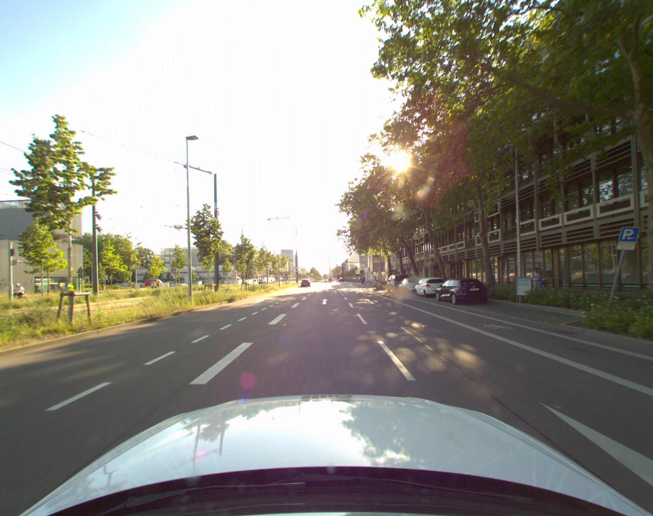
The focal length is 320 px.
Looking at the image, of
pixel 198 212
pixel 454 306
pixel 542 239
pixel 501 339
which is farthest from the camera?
pixel 542 239

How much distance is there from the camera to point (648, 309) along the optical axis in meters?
8.12

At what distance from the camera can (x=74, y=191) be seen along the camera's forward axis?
8916 mm

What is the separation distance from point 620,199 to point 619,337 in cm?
1412

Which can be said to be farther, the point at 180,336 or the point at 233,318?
the point at 233,318

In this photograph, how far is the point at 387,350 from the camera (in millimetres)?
6487

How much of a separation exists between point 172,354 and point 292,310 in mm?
8749

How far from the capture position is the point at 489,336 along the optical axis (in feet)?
26.1

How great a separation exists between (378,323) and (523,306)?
8577 mm

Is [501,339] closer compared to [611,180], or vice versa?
[501,339]

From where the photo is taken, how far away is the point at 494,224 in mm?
32730

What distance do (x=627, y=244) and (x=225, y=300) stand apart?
1879 cm

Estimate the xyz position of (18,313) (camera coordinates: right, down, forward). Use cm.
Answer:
(-847, 150, 849)

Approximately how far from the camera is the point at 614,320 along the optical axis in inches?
326

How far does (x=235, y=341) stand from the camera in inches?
292

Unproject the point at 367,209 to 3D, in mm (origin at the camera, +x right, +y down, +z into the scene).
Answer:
(3992, -4615, 31279)

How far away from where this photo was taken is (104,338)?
311 inches

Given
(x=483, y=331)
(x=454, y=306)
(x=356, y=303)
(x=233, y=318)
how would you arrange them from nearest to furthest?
(x=483, y=331) < (x=233, y=318) < (x=454, y=306) < (x=356, y=303)

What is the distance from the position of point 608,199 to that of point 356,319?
17.2 metres

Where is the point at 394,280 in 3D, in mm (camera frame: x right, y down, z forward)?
(7452, 2422, 34754)

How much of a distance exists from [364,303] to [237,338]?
38.2 feet

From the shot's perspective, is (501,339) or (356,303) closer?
(501,339)

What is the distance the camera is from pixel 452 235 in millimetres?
42811
